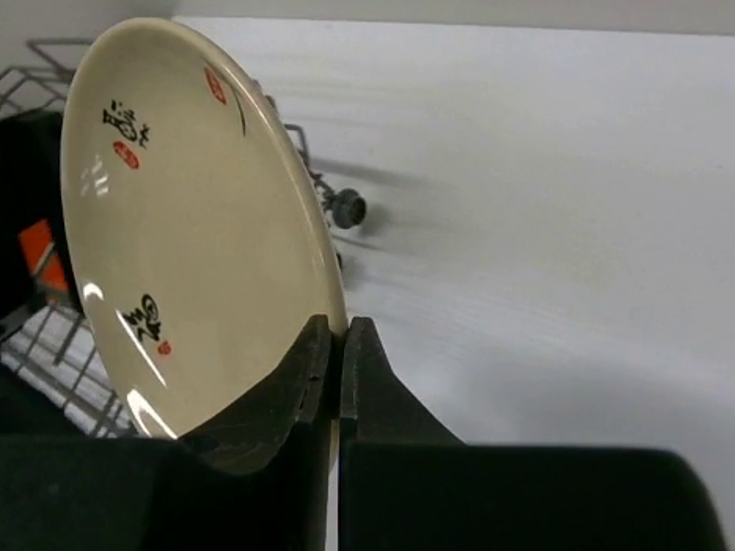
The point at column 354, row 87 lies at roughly 63.1 cm from the camera.
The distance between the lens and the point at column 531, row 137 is 51.3 cm.
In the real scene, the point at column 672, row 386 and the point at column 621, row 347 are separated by 4.1 cm, point to point.
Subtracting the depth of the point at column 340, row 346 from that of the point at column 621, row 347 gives 29.6 cm.
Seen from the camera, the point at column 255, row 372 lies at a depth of 19.4 cm.
